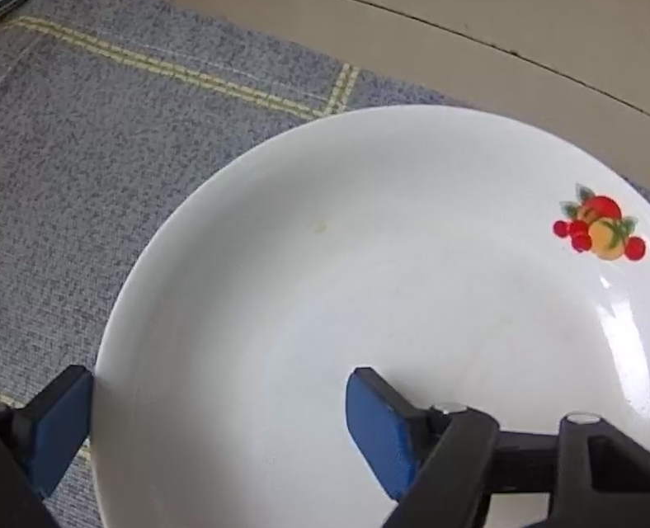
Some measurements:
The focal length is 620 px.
[request] Measure the grey checked cloth near (32, 175) to the white plate near (412, 323), straight line. Measure in meters.
[reply] 0.148 m
[request] In terms of depth, which comes first from the camera: the white plate near (412, 323) or the grey checked cloth near (32, 175)?
[reply] the white plate
[request] Say how far the surface at (399, 418) is from the surface at (45, 263). Measure in meters.
[reply] 0.142 m
[request] Which of the two, the surface at (413, 445) or the surface at (0, 524), is further from the camera?
[reply] the surface at (413, 445)
